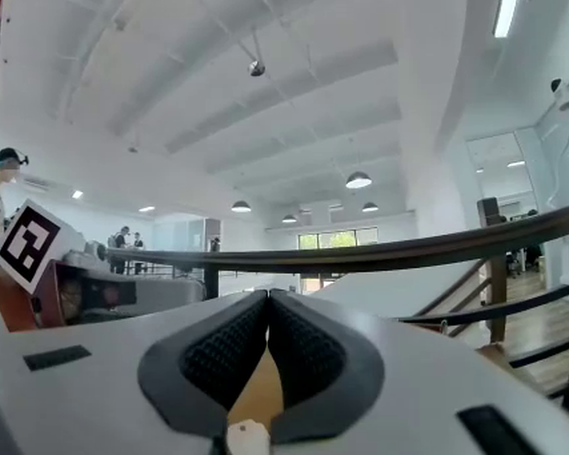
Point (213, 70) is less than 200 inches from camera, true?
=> yes
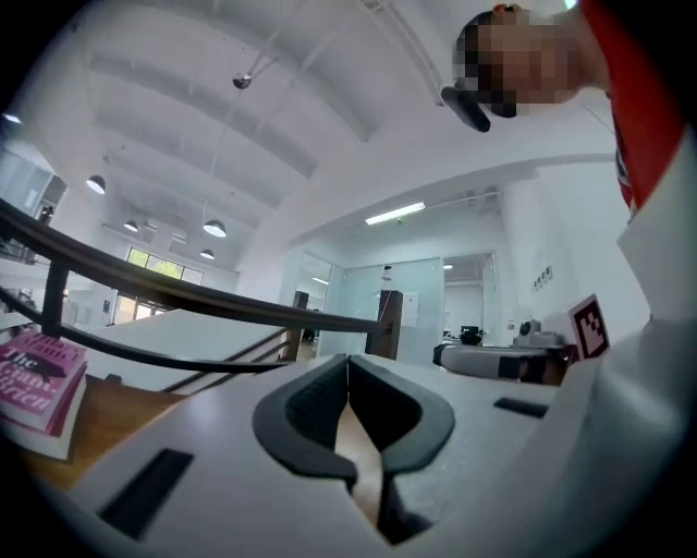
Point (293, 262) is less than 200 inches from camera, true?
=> yes
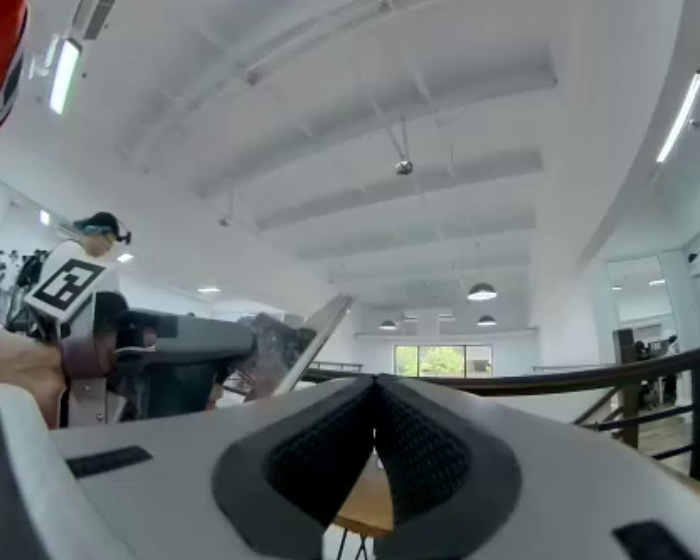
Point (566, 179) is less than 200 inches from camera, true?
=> yes
